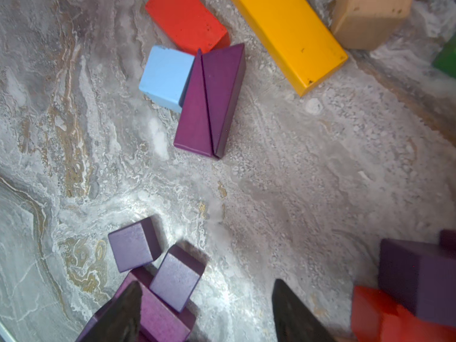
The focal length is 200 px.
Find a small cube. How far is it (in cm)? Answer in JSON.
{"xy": [434, 279], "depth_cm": 9.8}
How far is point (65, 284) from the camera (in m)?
0.181
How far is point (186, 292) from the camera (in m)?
0.142
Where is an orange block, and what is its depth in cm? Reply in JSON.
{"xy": [184, 19], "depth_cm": 14.1}
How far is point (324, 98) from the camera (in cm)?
13.6
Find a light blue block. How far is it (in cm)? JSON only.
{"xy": [168, 66], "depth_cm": 12.9}
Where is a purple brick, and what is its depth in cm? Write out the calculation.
Position in the image: (134, 242)
Edges: (113, 252), (156, 237)
Size in the image = sqrt((156 - 113)**2 + (252 - 237)**2) = 46 px
True size ~ 3.4 cm
Depth = focal length * true size / size in the image = 200 * 3.4 / 46 = 14.8 cm
